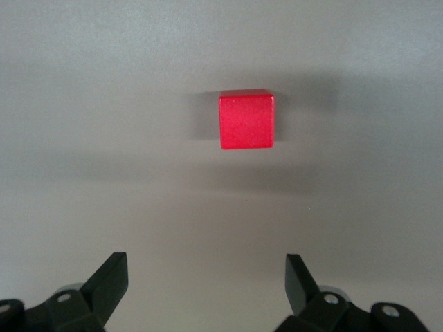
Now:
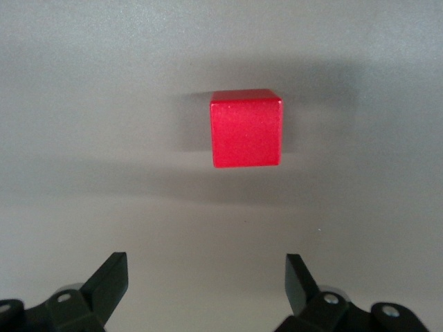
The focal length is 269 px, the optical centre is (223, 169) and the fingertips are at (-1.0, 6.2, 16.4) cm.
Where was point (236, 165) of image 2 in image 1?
[239, 147]
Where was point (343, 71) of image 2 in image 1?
[325, 75]
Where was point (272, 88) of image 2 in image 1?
[267, 88]
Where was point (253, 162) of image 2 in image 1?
[252, 144]
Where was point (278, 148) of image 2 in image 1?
[271, 133]
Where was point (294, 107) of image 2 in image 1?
[286, 104]
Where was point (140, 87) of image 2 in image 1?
[163, 87]
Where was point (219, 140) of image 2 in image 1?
[225, 127]
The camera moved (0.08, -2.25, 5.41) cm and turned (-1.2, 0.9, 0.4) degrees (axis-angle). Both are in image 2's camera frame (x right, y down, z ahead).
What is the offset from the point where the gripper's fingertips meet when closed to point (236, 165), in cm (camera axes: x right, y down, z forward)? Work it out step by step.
Same point in image 1: (239, 147)
Lens distortion: small
Corrected for the turn = (239, 147) rotated by (1.2, -0.9, -0.4) degrees = (235, 141)
Parallax in y = 141 - 165 = -24 px
Pixels from centre = 141 - 169 = -28 px
Depth = (focal length * move down - pixels from centre * move ahead) / parallax = (269 * (-2.25) - (-28) * 5.41) / (-24) = (-605.25 - (-151.48)) / (-24) = -453.77 / (-24) = 18.9 cm
Right of the camera = (x - centre x) * depth / focal length = (236 - 223) * 18.9 / 269 = 0.9 cm
Down from the camera = (y - centre y) * depth / focal length = (165 - 169) * 18.9 / 269 = -0.3 cm
Offset = (right, down, depth) - fingertips = (0.9, -0.3, 18.9) - (-1.0, 6.2, 16.4) = (1.9, -6.5, 2.5) cm
Between the fingers? no
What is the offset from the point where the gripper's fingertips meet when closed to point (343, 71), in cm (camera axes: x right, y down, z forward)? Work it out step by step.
Same point in image 1: (325, 75)
Lens distortion: small
Corrected for the turn = (325, 75) rotated by (1.2, -0.9, -0.4) degrees = (320, 68)
Parallax in x = 320 - 343 = -23 px
Pixels from centre = 320 - 223 = 97 px
Depth = (focal length * move right - pixels from centre * move ahead) / parallax = (269 * 0.08 - 97 * 5.41) / (-23) = (21.52 - 524.77) / (-23) = -503.25 / (-23) = 21.9 cm
Right of the camera = (x - centre x) * depth / focal length = (343 - 223) * 21.9 / 269 = 9.8 cm
Down from the camera = (y - centre y) * depth / focal length = (71 - 169) * 21.9 / 269 = -8.0 cm
Offset = (right, down, depth) - fingertips = (9.8, -8.0, 21.9) - (-1.0, 6.2, 16.4) = (10.8, -14.2, 5.5) cm
Between the fingers? no
